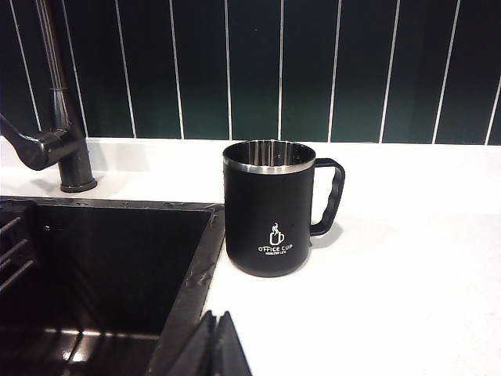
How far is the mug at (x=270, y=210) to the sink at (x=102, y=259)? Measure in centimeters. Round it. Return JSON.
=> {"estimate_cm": 30}
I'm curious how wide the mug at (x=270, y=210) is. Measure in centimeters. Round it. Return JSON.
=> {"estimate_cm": 11}
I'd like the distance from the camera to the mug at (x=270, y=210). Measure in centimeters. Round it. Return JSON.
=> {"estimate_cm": 30}
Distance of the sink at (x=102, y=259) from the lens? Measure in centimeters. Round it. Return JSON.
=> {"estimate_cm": 48}
